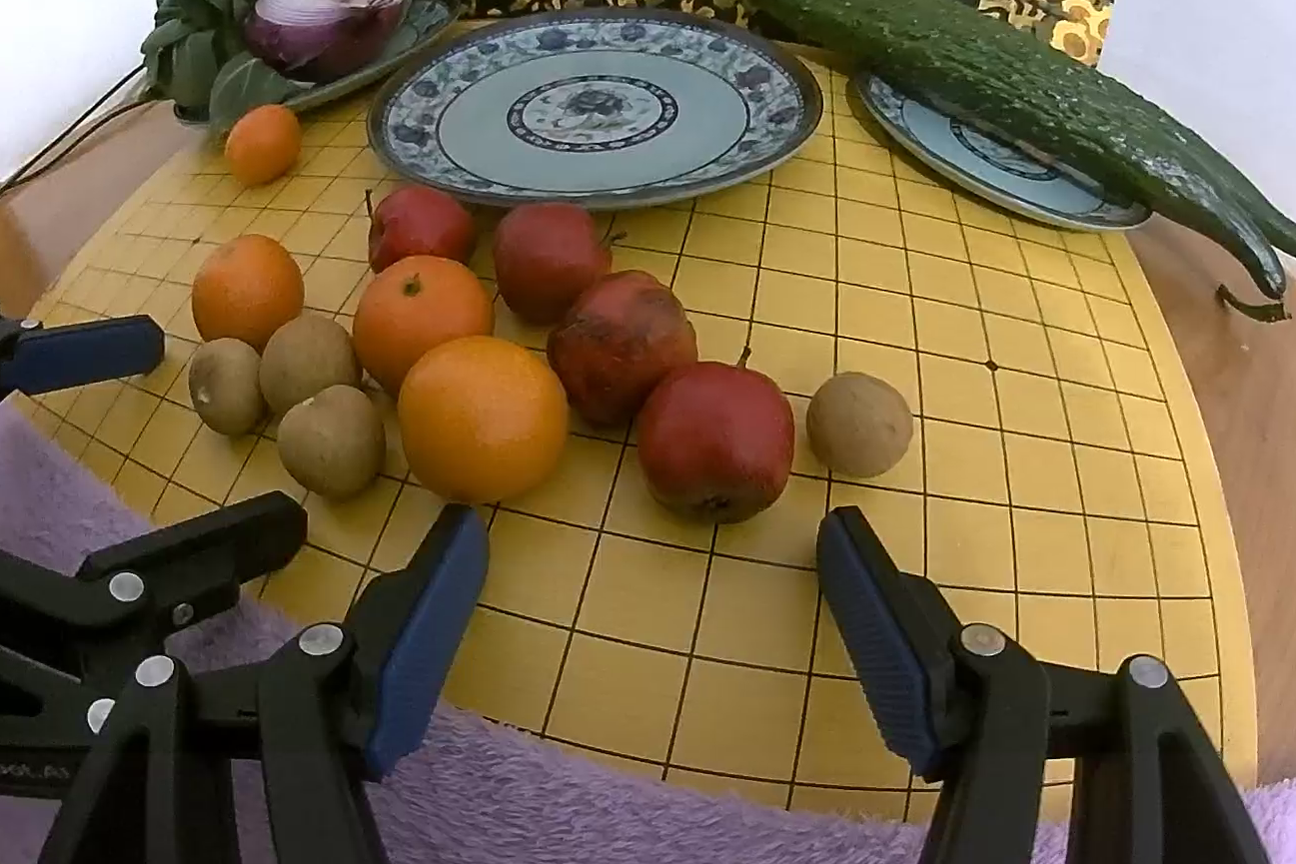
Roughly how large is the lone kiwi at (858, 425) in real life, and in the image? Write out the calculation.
True size ≈ 2.2 cm
Endpoints: (842, 476), (875, 377)
Apparent size = sqrt((875 - 842)^2 + (476 - 377)^2) = 104 px
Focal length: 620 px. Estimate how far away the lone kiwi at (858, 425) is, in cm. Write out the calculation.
Depth = focal length * true size / apparent size = 620 * 2.2 / 104 = 13.1 cm
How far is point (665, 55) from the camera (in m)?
0.266
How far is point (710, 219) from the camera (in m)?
0.193
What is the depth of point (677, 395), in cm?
11.7
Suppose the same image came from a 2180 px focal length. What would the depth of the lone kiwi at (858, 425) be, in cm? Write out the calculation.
Depth = focal length * true size / apparent size = 2180 * 2.2 / 104 = 46.1 cm
